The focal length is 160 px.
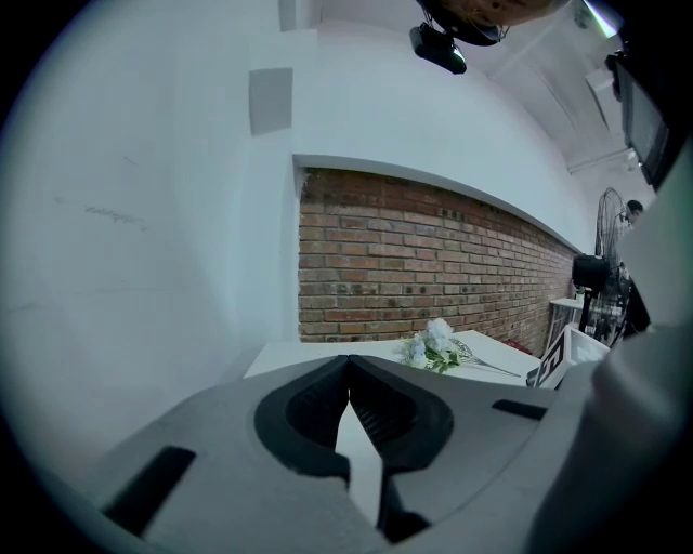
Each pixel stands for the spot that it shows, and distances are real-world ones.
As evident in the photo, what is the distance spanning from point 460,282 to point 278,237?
92.4cm

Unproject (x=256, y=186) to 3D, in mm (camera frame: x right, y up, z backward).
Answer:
(-293, 290, -440)

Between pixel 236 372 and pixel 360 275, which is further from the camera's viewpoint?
pixel 360 275

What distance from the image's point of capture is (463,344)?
1.224 feet

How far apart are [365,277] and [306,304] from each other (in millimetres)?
284

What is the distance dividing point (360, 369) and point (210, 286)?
1.408 feet

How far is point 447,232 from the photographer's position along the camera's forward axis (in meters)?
0.782

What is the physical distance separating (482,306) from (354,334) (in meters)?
0.829

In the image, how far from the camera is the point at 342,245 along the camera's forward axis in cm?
70.1

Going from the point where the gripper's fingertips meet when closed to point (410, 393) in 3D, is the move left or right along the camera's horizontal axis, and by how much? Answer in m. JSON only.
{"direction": "right", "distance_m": 0.020}

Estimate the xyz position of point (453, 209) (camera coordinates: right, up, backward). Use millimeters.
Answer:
(590, 383, -782)

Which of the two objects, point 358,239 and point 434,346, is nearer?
point 434,346

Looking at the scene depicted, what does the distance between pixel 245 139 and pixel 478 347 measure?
41.53 inches

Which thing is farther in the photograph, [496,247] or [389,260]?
[496,247]

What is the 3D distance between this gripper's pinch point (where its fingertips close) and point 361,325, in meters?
0.644

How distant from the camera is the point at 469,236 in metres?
0.808

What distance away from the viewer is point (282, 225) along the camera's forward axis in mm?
478

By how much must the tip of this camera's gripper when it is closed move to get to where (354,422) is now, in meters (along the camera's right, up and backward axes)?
(0.003, -0.180, -0.100)

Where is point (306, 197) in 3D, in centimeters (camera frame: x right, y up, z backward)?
(-18.1, 35.4, -66.6)

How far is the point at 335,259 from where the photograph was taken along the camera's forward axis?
69.9 centimetres

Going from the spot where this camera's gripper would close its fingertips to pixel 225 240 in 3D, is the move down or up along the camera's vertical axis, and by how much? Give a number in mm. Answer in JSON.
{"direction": "up", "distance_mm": 159}

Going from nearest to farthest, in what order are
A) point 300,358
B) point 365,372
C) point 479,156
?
1. point 365,372
2. point 300,358
3. point 479,156

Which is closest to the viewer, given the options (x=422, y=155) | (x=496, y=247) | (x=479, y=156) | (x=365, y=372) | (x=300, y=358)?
(x=365, y=372)

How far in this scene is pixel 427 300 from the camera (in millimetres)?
778

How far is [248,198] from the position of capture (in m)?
0.438

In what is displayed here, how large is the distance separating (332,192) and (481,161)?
2.764ft

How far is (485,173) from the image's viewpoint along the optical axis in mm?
641
